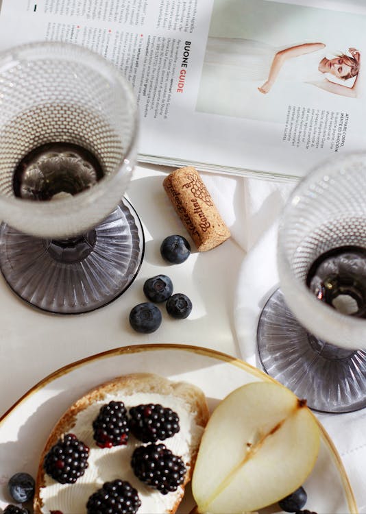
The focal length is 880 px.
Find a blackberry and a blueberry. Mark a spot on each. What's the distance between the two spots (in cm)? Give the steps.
Blackberry: pixel (158, 467), depth: about 40.4 cm
Blueberry: pixel (145, 317), depth: about 43.7 cm
Difference in the image plane: about 6.7 cm
Depth difference = 43.7 - 40.4 = 3.3 cm
Total distance = sqrt(difference in the image plane^2 + depth difference^2) = sqrt(6.7^2 + 3.3^2) = 7.5 cm
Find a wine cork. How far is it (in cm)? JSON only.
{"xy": [196, 208], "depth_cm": 44.5}
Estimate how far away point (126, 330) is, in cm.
44.5
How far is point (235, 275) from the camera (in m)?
0.455
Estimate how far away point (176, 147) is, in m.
0.465
